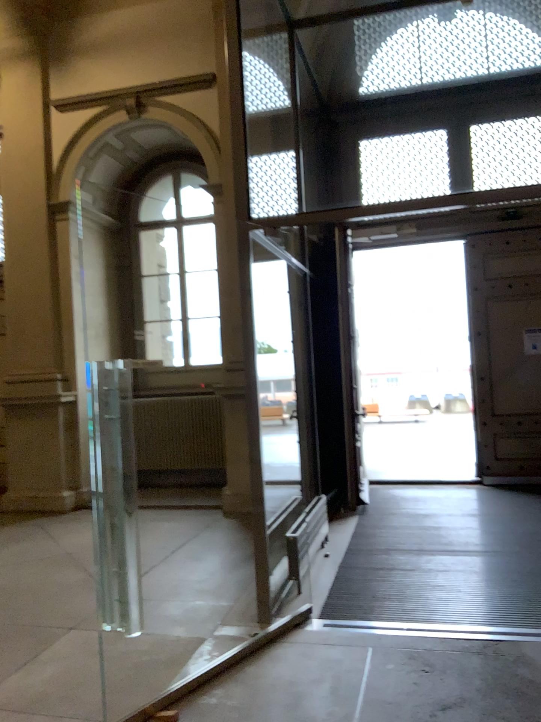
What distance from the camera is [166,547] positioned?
492cm

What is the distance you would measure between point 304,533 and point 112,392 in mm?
2768

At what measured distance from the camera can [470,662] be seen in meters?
2.87

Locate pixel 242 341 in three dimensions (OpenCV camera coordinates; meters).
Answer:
(-0.17, -0.10, 3.59)

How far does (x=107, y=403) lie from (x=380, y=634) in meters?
1.90

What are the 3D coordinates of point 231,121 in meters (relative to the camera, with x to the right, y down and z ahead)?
(-0.24, -1.40, 3.56)

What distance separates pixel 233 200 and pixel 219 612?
2.45m

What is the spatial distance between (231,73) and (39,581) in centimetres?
363

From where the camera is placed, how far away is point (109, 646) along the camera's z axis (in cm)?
326

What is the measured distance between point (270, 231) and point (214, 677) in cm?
241

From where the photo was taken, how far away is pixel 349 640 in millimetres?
3180

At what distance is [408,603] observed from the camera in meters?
3.60

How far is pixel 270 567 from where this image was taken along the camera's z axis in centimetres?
427

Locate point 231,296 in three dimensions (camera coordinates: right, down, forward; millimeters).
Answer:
(-240, -371, 3582)

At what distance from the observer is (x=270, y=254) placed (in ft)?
12.2

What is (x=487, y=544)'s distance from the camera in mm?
4605

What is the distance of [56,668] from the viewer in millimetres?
3049
